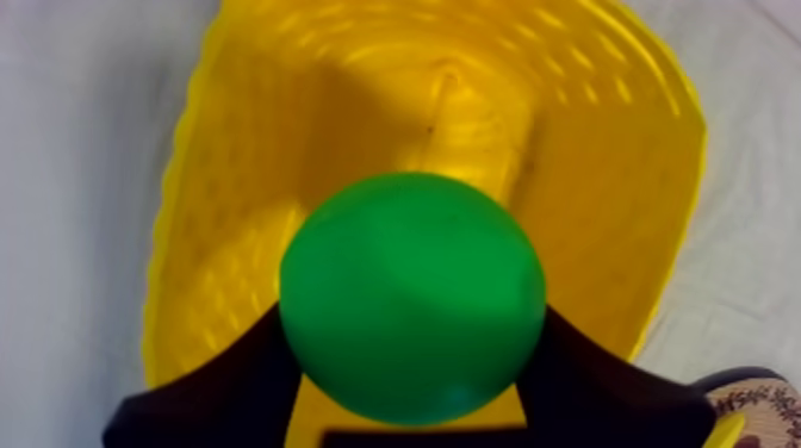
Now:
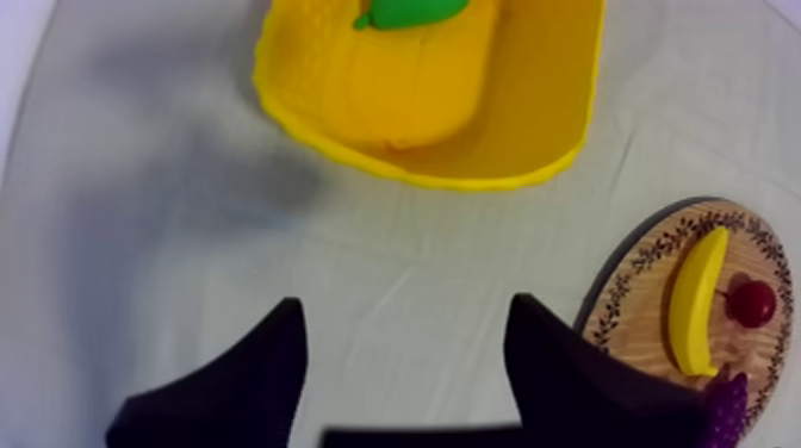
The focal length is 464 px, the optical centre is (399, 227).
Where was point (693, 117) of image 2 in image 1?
[747, 278]
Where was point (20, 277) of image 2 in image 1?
out of view
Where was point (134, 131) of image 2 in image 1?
[68, 288]
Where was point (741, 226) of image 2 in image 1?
[764, 398]
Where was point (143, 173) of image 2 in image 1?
[86, 334]
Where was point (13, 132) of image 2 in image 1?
out of view
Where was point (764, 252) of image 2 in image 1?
[782, 415]
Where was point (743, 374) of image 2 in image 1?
out of view
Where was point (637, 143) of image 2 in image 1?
[672, 319]
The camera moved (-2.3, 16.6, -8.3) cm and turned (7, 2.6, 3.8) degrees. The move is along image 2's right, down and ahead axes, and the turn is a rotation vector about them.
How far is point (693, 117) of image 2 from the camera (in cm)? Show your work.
In image 1: (747, 278)
Lens distortion: too large to triangulate
Depth by eye ≈ 37.7 cm
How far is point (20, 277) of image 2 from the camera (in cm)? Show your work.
In image 1: out of view, so can't triangulate
Depth by eye ≈ 31.9 cm
